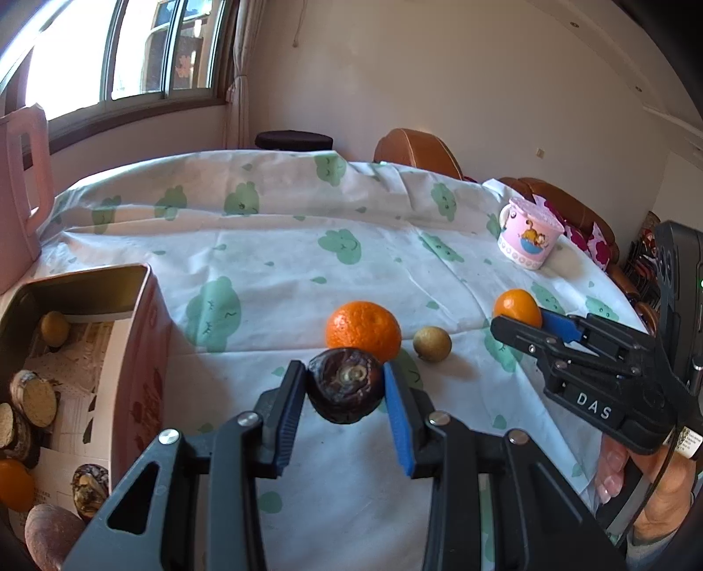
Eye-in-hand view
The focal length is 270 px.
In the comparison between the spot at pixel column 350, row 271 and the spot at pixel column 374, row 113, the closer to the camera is the spot at pixel column 350, row 271.
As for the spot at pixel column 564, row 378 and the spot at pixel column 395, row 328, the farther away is the spot at pixel column 395, row 328.
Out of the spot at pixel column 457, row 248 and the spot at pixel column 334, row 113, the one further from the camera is the spot at pixel column 334, row 113.
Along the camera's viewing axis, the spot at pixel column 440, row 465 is 61 mm out.
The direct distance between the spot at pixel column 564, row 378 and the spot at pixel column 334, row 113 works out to 2465 mm.
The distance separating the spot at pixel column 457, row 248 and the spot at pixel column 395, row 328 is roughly 219 mm.
